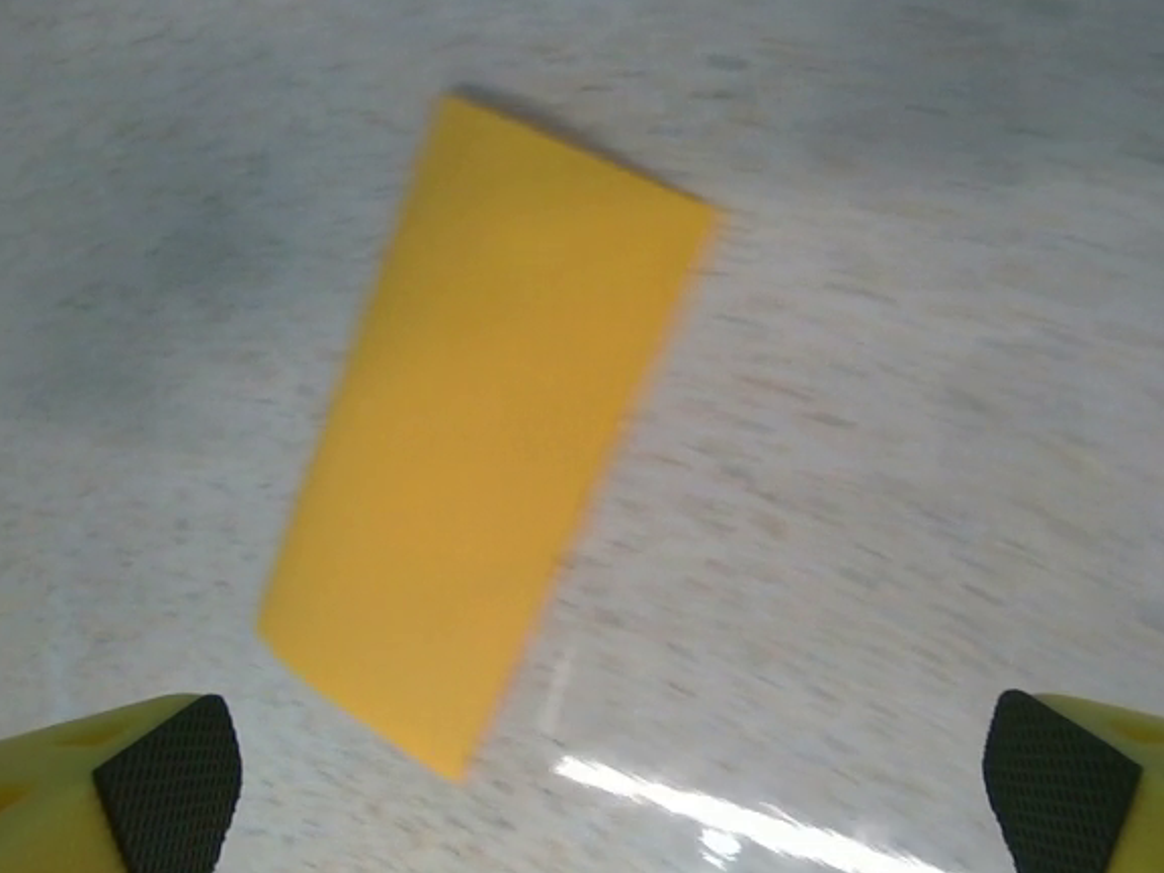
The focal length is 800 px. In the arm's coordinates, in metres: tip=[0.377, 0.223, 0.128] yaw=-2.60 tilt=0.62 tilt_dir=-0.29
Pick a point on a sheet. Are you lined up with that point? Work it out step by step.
Sheet: pixel (486, 432)
Spot straight below the gripper: (813, 567)
Gap right in the image ≈ -0.098 m
Gap up in the image ≈ 0.035 m
Image right, in the arm's axes = (cos(yaw), sin(yaw)) = (cos(-2.60), sin(-2.60)) = (-0.857, -0.516)
Image up, in the arm's axes = (-sin(yaw), cos(yaw)) = (0.516, -0.857)
Move = gap right × image right + gap up × image up = -0.098 × (-0.857, -0.516) + 0.035 × (0.516, -0.857) = (0.102, 0.021) m
Target = tip + move = (0.377, 0.223) + (0.102, 0.021) = (0.479, 0.244) m
Distance to move = √(0.102² + 0.021²) = 0.104 m
Lined up (within 0.02 m)? 0.104 ≥ 0.02, so no
